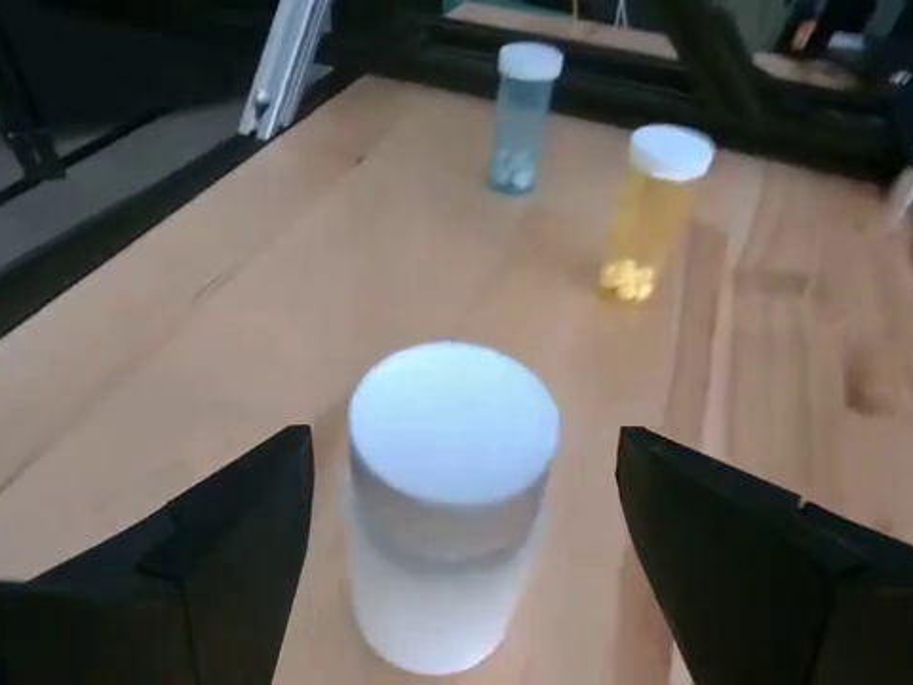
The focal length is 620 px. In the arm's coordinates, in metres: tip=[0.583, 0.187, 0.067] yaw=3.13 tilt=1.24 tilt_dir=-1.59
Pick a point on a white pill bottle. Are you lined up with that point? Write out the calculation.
White pill bottle: pixel (447, 499)
Going straight down, the gripper lands at: (474, 448)
Gap right in the picture ≈ -0.006 m
Gap up in the picture ≈ -0.017 m
Picture right, in the arm's axes = (cos(yaw), sin(yaw)) = (cos(3.13), sin(3.13)) = (-1.000, 0.012)
Picture up, in the arm's axes = (-sin(yaw), cos(yaw)) = (-0.012, -1.000)
Move = gap right × picture right + gap up × picture up = -0.006 × (-1.000, 0.012) + (-0.017) × (-0.012, -1.000) = (0.006, 0.017) m
Target = tip + move = (0.583, 0.187) + (0.006, 0.017) = (0.589, 0.204) m
Distance to move = √(0.006² + 0.017²) = 0.018 m
Lined up (within 0.02 m)? 0.018 < 0.02, so yes
